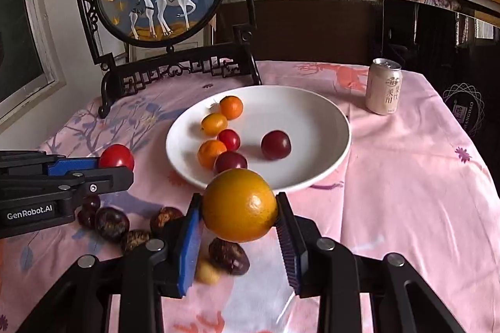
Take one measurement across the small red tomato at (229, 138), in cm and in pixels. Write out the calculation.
True span ≈ 3.1 cm
Edge pixels: (222, 130), (238, 148)
Span in pixels = √((238 − 222)² + (148 − 130)²) = 24 px
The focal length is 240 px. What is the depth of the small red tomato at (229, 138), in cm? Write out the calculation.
Distance = focal length × true span / span in pixels = 240 × 3.1 / 24 = 31.0 cm
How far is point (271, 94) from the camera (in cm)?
41.7
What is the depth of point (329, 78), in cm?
51.1
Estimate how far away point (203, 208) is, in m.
0.111
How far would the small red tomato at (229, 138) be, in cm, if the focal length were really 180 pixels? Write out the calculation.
Distance = focal length × true span / span in pixels = 180 × 3.1 / 24 = 23.2 cm
